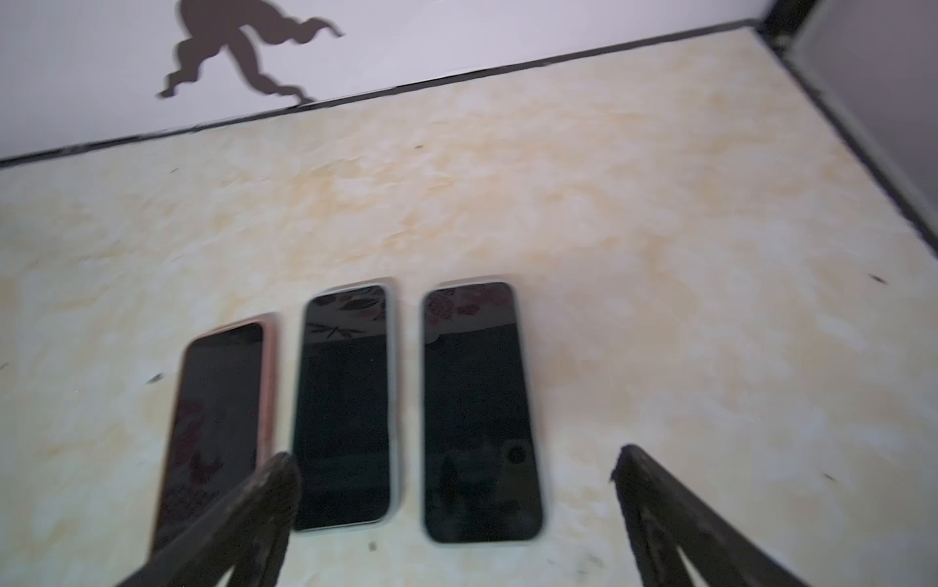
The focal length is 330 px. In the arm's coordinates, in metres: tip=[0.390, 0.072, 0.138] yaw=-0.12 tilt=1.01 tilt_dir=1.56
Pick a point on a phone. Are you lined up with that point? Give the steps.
Phone: pixel (480, 459)
Going straight down, the gripper lands at: (485, 476)
Gap right in the picture ≈ -0.003 m
Gap up in the picture ≈ 0.008 m
Picture right, in the arm's axes = (cos(yaw), sin(yaw)) = (cos(-0.12), sin(-0.12)) = (0.993, -0.120)
Picture up, in the arm's axes = (-sin(yaw), cos(yaw)) = (0.120, 0.993)
Move = gap right * picture right + gap up * picture up = -0.003 * (0.993, -0.120) + 0.008 * (0.120, 0.993) = (-0.002, 0.008) m
Goal = tip + move = (0.390, 0.072) + (-0.002, 0.008) = (0.388, 0.080) m
Distance to move = sqrt((-0.002)^2 + 0.008^2) = 0.008 m
Lined up (within 0.02 m)? 0.008 < 0.02, so yes
